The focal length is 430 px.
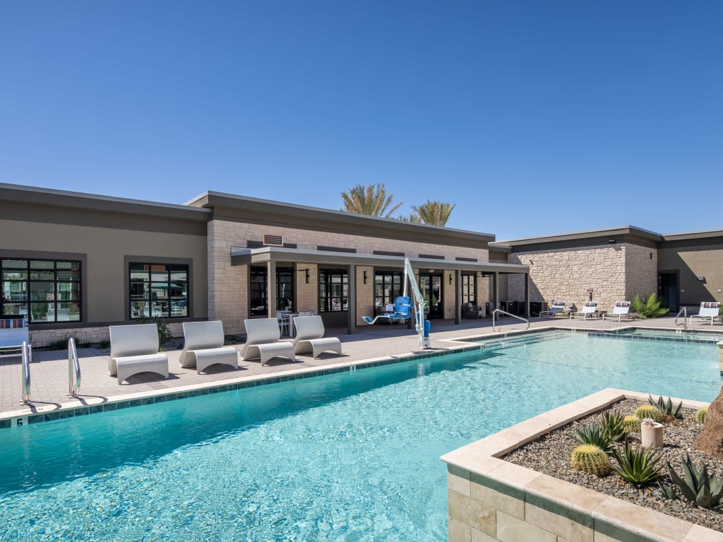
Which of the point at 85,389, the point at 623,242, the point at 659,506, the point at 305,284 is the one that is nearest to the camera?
the point at 659,506

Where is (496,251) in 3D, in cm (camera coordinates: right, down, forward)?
(765, -109, 2430)

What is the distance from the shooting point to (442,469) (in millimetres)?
4426

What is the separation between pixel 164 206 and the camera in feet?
43.4

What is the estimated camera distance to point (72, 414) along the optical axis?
236 inches

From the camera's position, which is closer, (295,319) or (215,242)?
(295,319)

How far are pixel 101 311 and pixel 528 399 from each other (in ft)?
38.1

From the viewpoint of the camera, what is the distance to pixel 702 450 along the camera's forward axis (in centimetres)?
322

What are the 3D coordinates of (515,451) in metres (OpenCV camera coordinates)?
(1.20, 1.41, 3.35)

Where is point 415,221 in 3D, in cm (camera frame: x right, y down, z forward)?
(376, -347, 3019)

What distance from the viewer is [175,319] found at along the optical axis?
13682 millimetres

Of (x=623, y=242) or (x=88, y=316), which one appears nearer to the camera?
(x=88, y=316)

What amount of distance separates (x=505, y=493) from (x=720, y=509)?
1.21 metres

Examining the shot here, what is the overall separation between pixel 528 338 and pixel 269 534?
12.4 m

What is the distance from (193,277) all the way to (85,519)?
427 inches

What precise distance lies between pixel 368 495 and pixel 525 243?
73.0ft

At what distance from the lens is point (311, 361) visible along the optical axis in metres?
9.40

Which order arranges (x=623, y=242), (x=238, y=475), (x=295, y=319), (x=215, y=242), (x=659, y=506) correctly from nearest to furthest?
(x=659, y=506) → (x=238, y=475) → (x=295, y=319) → (x=215, y=242) → (x=623, y=242)

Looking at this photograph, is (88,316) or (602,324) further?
(602,324)

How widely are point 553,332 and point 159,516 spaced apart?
14569 millimetres

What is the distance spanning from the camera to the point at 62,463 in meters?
4.77

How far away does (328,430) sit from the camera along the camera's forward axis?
18.6 ft

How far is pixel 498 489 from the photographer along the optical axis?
106 inches
